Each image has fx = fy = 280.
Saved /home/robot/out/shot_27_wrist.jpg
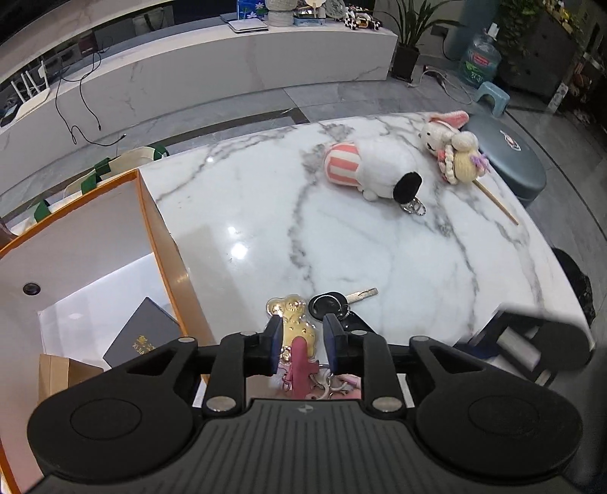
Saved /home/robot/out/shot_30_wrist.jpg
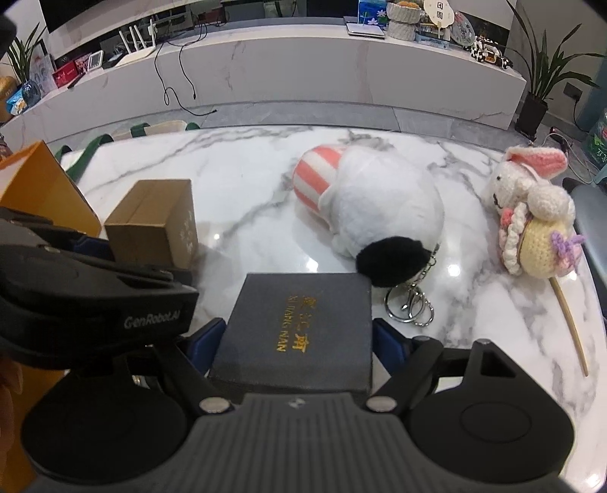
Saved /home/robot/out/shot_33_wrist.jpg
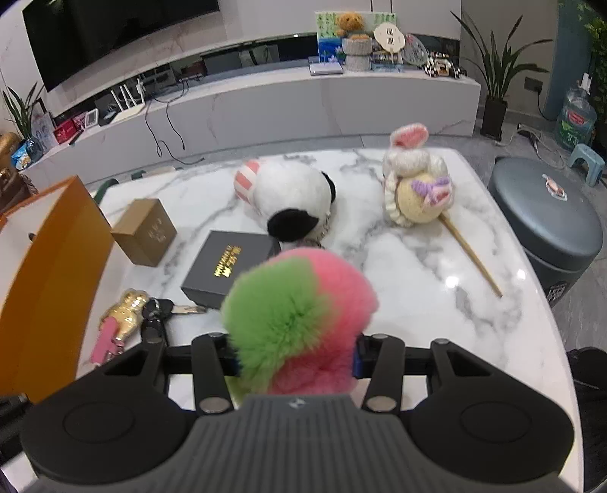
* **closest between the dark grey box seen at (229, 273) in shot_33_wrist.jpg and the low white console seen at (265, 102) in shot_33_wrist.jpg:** The dark grey box
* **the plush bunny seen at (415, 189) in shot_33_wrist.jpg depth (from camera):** 9.9 inches
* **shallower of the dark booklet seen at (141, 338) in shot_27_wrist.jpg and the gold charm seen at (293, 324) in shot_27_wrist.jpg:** The dark booklet
